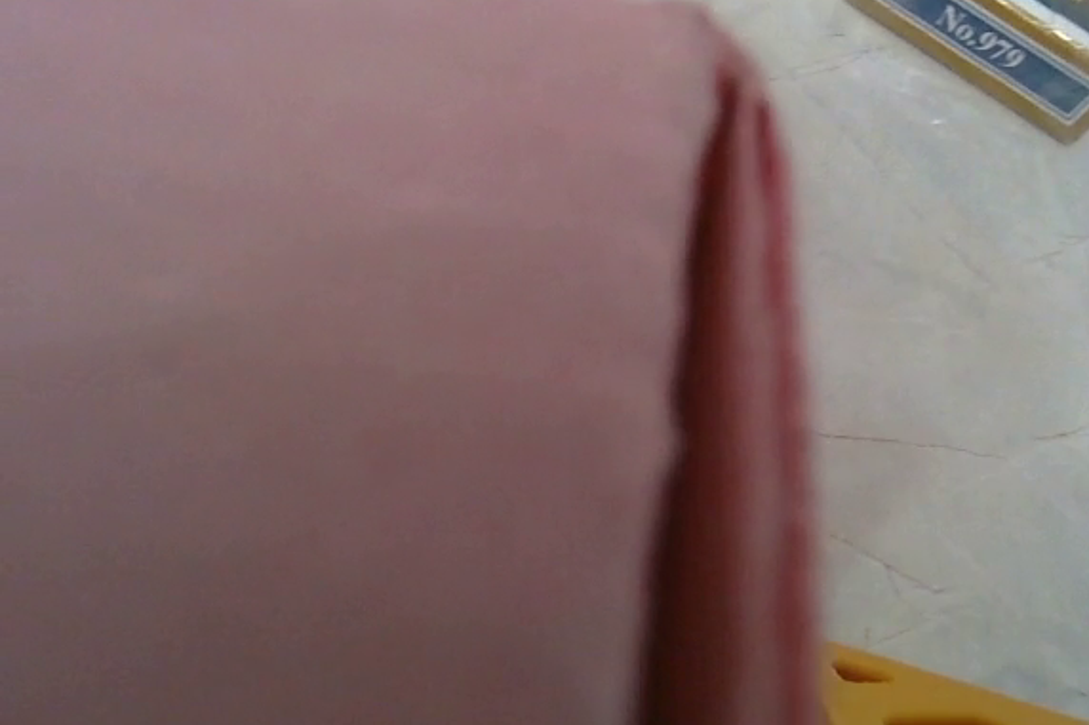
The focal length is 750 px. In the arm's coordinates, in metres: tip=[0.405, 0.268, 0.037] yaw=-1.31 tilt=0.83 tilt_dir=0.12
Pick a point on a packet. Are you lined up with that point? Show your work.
Packet: at (1009, 18)
Going straight down, the gripper lands at: (592, 682)
Offset right in the image ≈ 0.080 m
Offset up in the image ≈ 0.121 m
Image right, in the arm's axes = (cos(yaw), sin(yaw)) = (cos(-1.31), sin(-1.31)) = (0.258, -0.966)
Image up, in the arm's axes = (-sin(yaw), cos(yaw)) = (0.966, 0.258)
Move = offset right * image right + offset up * image up = 0.080 * (0.258, -0.966) + 0.121 * (0.966, 0.258) = (0.138, -0.046) m
Target = tip + move = (0.405, 0.268) + (0.138, -0.046) = (0.543, 0.222) m
Length of the move = sqrt(0.138^2 + (-0.046)^2) = 0.145 m
Lined up (within 0.02 m)? 0.145 >= 0.02, so no
